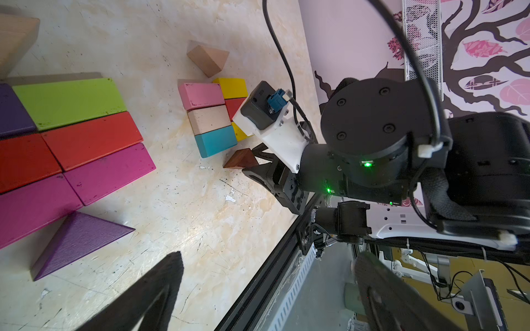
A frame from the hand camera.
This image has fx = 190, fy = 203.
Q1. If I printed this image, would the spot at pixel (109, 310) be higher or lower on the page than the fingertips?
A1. lower

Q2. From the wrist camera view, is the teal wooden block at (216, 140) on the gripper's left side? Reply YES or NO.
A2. YES

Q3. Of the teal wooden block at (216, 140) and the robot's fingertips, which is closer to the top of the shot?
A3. the teal wooden block at (216, 140)

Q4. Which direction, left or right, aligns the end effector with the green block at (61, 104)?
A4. left

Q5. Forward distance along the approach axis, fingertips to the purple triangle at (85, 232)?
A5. about 3.5cm

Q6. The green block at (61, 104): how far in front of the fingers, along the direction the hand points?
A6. about 8.2cm

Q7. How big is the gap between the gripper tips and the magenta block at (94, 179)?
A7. about 15.7cm

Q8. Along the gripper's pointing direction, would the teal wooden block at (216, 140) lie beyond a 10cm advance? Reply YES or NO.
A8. YES

